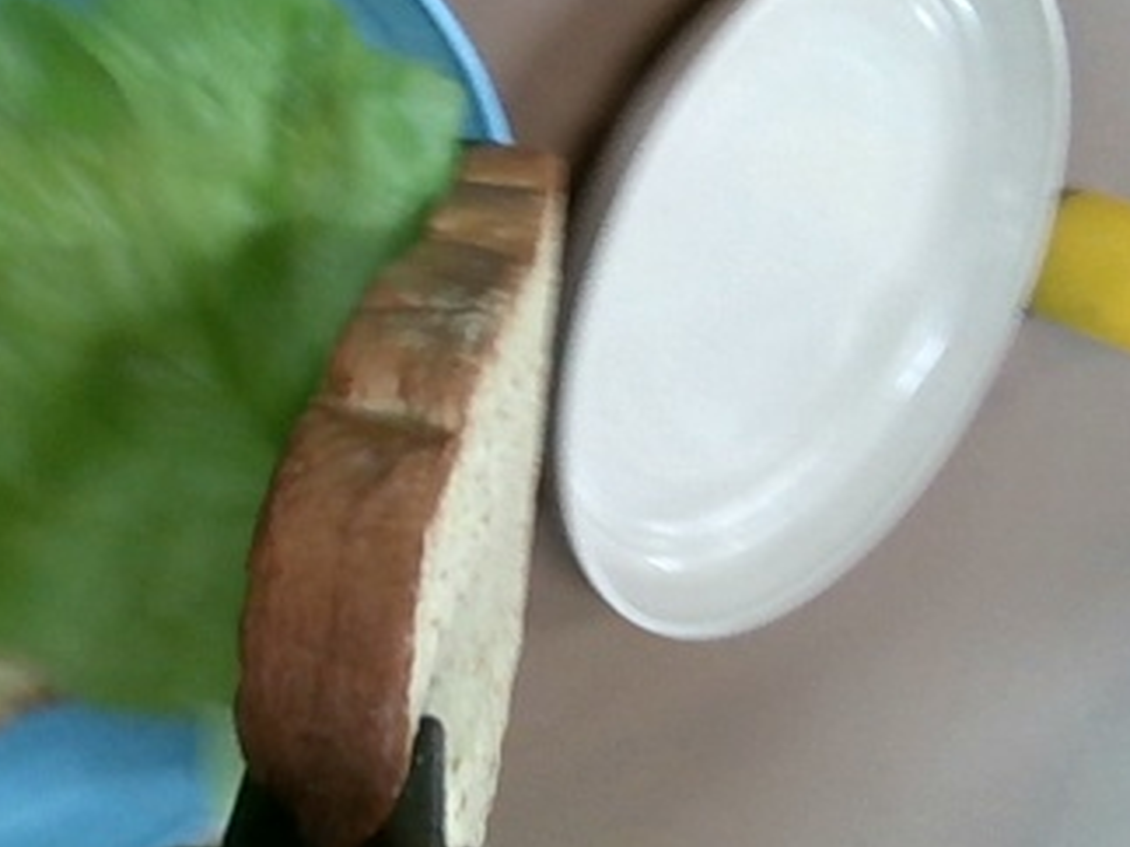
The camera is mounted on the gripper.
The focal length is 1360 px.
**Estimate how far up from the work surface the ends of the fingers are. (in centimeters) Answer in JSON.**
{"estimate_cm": 10.8}

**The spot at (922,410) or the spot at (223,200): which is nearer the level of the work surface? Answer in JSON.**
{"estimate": "spot at (922,410)"}

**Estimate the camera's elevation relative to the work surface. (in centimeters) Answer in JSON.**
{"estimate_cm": 20.7}

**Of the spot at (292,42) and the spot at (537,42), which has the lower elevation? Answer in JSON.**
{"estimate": "spot at (537,42)"}

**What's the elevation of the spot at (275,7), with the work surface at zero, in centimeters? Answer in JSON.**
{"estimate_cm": 3.9}

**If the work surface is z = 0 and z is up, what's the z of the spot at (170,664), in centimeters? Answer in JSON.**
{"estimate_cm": 7.5}

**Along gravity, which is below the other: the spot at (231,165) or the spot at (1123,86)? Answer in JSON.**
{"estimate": "spot at (1123,86)"}

